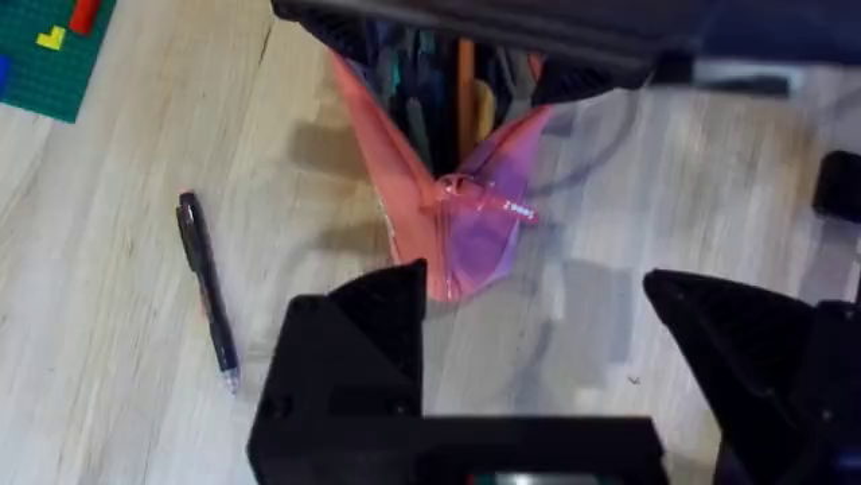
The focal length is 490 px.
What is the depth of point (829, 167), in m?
0.341
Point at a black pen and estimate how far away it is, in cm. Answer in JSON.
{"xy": [190, 213], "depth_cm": 34.3}
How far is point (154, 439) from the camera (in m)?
0.341
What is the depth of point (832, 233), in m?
0.344
